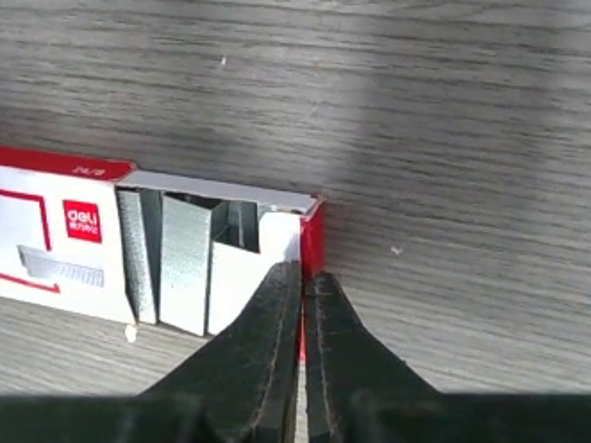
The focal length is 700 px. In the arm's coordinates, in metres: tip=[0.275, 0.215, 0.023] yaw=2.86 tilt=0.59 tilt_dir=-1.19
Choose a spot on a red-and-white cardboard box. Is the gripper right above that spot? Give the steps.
Red-and-white cardboard box: pixel (18, 224)
Spot straight below the gripper: (300, 285)
Gap right in the picture ~ -0.074 m
Gap up in the picture ~ 0.003 m
Picture right, in the arm's axes = (cos(yaw), sin(yaw)) = (cos(2.86), sin(2.86)) = (-0.961, 0.278)
Picture up, in the arm's axes = (-sin(yaw), cos(yaw)) = (-0.278, -0.961)
Move = gap right * picture right + gap up * picture up = -0.074 * (-0.961, 0.278) + 0.003 * (-0.278, -0.961) = (0.070, -0.023) m
Target = tip + move = (0.275, 0.215) + (0.070, -0.023) = (0.345, 0.192) m
Distance to move = sqrt(0.070**2 + (-0.023)**2) = 0.074 m
Lined up (within 0.02 m)? 0.074 >= 0.02, so no
